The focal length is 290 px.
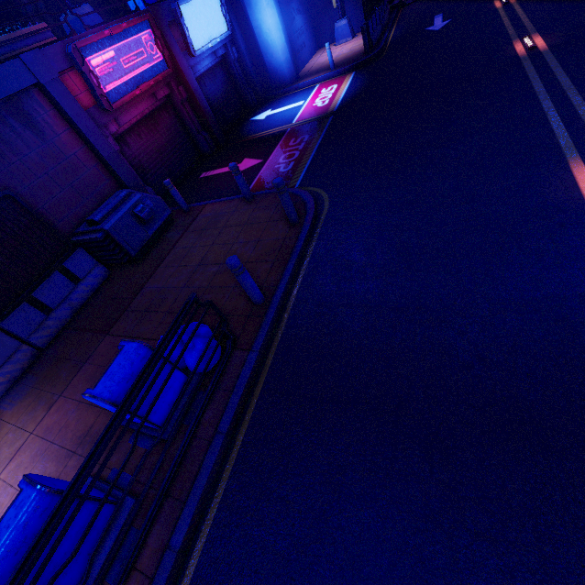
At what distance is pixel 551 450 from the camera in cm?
284

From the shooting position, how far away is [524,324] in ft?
12.1

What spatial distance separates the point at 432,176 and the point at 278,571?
7.06 meters

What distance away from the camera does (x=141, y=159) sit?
420 inches

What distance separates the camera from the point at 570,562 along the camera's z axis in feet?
7.78

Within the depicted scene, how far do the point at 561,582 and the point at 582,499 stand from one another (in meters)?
0.68

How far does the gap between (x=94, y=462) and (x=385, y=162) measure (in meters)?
7.95

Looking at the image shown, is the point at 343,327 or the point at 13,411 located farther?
the point at 13,411

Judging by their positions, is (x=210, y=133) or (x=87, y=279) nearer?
(x=87, y=279)

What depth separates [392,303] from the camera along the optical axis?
459cm

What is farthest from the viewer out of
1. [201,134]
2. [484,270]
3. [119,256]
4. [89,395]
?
[201,134]

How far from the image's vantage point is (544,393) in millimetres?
3155

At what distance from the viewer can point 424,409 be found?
3.47 meters

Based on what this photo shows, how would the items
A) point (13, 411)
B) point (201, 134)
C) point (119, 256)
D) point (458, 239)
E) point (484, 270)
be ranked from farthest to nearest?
1. point (201, 134)
2. point (119, 256)
3. point (13, 411)
4. point (458, 239)
5. point (484, 270)

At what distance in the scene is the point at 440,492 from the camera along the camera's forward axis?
2.93 metres

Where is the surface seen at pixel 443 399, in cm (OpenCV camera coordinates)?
(178, 126, 347)

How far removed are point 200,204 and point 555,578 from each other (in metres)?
10.1

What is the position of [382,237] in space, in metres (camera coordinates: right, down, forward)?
(1.74, -1.07, 5.65)

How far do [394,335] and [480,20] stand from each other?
15.3 metres

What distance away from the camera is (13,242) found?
7.03m

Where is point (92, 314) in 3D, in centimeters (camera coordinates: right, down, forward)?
(-496, 55, 728)

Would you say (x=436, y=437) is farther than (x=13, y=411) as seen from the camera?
No

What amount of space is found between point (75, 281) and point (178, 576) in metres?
7.24
